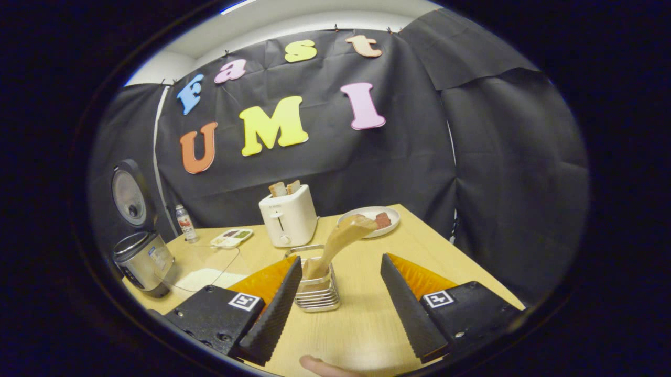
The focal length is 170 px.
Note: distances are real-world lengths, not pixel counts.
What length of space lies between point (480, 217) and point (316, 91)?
1.130 metres

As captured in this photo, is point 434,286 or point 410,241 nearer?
point 434,286

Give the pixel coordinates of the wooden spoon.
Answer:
(341,237)

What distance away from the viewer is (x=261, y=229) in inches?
25.41

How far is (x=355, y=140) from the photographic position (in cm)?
73.8

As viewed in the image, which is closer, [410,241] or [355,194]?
[410,241]

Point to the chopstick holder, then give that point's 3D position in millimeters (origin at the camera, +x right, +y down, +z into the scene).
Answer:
(316, 293), at (-32, 176, 212)

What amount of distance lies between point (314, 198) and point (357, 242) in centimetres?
39.4

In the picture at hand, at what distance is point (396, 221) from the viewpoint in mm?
469

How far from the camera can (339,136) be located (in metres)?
0.739

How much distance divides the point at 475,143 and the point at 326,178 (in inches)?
30.18

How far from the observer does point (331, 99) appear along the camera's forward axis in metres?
0.720

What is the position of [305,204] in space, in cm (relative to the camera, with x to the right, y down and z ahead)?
(-9.8, 4.5, 51.1)

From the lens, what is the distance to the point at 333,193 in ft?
2.569

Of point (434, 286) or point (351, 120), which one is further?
point (351, 120)

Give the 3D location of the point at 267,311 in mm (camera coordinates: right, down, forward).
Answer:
(-38, 73, 63)

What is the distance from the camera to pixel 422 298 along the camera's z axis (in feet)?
0.219

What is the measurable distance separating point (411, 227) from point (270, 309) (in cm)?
48.5

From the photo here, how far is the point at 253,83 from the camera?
68.2 centimetres
